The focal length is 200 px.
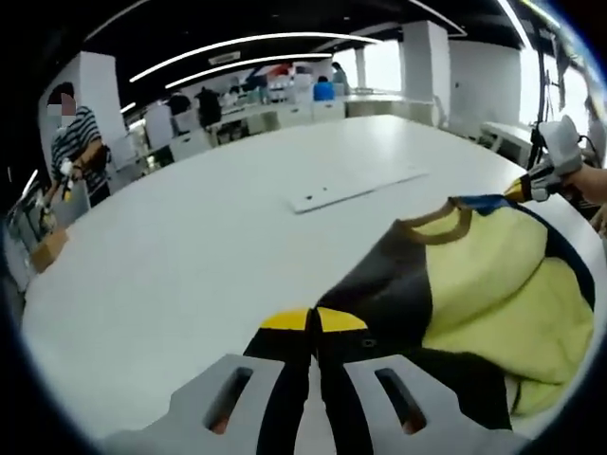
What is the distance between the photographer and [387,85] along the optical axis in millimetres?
3780

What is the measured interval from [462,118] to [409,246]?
4564mm

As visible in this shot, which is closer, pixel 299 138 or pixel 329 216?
pixel 329 216

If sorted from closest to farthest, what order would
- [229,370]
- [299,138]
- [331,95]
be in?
1. [229,370]
2. [299,138]
3. [331,95]

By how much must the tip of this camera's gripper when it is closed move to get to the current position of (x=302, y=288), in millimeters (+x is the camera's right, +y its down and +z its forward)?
(-7, 11, 58)

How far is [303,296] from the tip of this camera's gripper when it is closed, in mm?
54

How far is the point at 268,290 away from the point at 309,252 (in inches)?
2.44

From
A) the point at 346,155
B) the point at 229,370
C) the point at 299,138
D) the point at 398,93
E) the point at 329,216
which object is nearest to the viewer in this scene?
the point at 229,370

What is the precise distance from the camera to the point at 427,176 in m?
0.332

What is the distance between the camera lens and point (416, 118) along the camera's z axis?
242.4cm

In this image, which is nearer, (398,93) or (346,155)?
(346,155)

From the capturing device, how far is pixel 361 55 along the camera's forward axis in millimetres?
3856

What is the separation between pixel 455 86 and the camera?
8.468ft

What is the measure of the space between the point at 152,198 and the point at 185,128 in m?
1.697

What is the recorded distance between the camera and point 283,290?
18.2cm

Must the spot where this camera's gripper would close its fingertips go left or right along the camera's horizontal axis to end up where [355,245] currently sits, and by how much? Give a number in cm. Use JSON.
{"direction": "right", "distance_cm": 5.1}

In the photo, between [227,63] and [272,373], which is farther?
[227,63]

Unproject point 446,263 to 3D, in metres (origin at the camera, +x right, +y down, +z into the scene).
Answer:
(0.141, 0.043, 0.174)

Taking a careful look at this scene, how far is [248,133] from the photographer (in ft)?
13.012

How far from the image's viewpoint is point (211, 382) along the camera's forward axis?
44mm

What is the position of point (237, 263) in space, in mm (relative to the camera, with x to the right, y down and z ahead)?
(-85, 46, 215)

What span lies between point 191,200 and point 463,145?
799 mm

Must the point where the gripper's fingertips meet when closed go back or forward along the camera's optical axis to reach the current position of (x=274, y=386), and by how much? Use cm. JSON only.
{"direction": "back", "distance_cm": 7.7}

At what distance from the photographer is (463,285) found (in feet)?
0.475

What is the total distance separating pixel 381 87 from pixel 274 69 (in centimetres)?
298.1

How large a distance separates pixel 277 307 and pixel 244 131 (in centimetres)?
452.6

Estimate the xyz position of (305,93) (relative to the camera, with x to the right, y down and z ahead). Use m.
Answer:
(-0.066, -1.442, 1.897)
